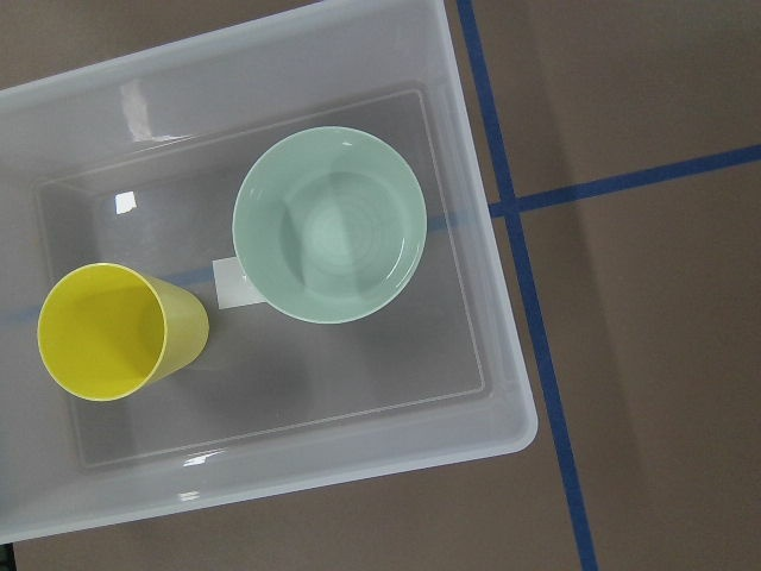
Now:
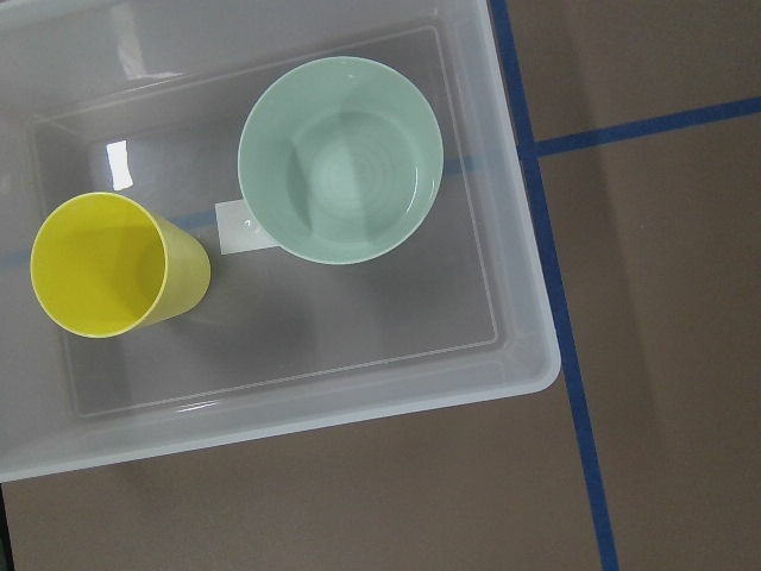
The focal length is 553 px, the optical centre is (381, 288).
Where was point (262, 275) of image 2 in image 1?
[258, 328]
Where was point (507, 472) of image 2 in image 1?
[496, 516]
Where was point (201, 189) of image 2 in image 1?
[199, 247]
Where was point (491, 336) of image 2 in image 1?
[478, 384]
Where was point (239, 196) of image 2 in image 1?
[234, 255]
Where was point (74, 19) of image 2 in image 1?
[77, 99]
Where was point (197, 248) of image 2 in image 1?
[196, 305]
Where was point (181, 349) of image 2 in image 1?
[182, 400]
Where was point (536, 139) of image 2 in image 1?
[517, 195]
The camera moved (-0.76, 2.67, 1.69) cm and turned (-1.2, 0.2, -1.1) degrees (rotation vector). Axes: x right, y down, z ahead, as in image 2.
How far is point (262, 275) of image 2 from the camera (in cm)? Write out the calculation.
In image 1: (258, 328)
Lens distortion: small
Without the rotation = (258, 328) rotated by (1.2, -0.2, 1.1) degrees = (255, 314)
Disparity in y = 314 - 275 = 39 px
Pixels from centre = 314 - 288 = 26 px
Depth = (focal length * move down - pixels from centre * move ahead) / disparity = (553 * 2.67 - 26 * 1.69) / 39 = (1476.51 - 43.94) / 39 = 1432.57 / 39 = 36.7 cm
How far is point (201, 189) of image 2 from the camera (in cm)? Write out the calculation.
In image 1: (199, 247)
Lens distortion: small
Without the rotation = (199, 247) rotated by (1.2, -0.2, 1.1) degrees = (197, 232)
Disparity in y = 232 - 189 = 43 px
Pixels from centre = 232 - 288 = -56 px
Depth = (focal length * move down - pixels from centre * move ahead) / disparity = (553 * 2.67 - (-56) * 1.69) / 43 = (1476.51 - (-94.64)) / 43 = 1571.15 / 43 = 36.5 cm
